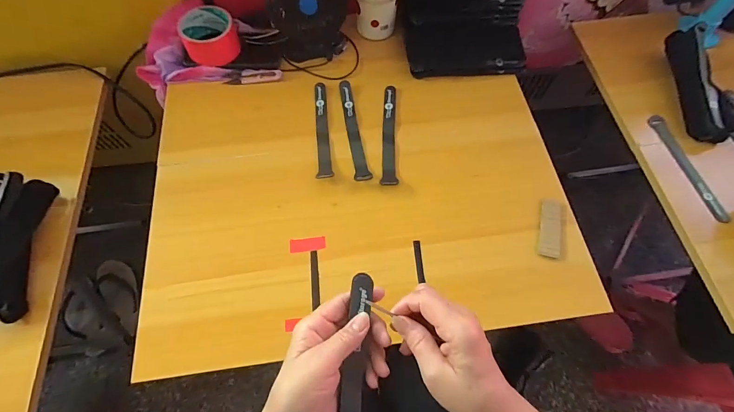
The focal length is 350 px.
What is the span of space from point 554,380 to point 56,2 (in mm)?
1476

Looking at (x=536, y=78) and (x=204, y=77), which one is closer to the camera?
(x=204, y=77)

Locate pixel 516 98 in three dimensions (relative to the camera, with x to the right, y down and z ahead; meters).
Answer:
(0.246, -0.177, 0.574)

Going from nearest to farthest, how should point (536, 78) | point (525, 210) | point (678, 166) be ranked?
point (525, 210) → point (678, 166) → point (536, 78)

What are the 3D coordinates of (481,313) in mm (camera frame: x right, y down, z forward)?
(150, 141, 458)

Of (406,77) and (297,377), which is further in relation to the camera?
(406,77)

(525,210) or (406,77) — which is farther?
(406,77)

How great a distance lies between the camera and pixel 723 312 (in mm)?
489

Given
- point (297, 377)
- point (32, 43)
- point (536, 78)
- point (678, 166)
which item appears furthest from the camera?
point (536, 78)

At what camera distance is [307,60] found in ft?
2.042

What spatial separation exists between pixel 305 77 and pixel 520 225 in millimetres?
421

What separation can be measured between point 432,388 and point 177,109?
0.539m

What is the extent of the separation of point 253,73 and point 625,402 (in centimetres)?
118.2

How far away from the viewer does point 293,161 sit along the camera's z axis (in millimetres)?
529

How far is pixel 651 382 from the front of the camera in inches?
35.68

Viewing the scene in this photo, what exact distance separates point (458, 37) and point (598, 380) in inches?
36.77

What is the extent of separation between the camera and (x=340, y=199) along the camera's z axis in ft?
1.646

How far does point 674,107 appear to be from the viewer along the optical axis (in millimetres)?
599

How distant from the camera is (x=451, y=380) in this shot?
0.904 feet

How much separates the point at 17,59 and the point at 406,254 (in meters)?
0.959

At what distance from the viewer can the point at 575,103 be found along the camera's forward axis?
993mm

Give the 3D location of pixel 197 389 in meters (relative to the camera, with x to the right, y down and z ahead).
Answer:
(-0.445, 0.484, 0.919)

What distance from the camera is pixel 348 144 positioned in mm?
545
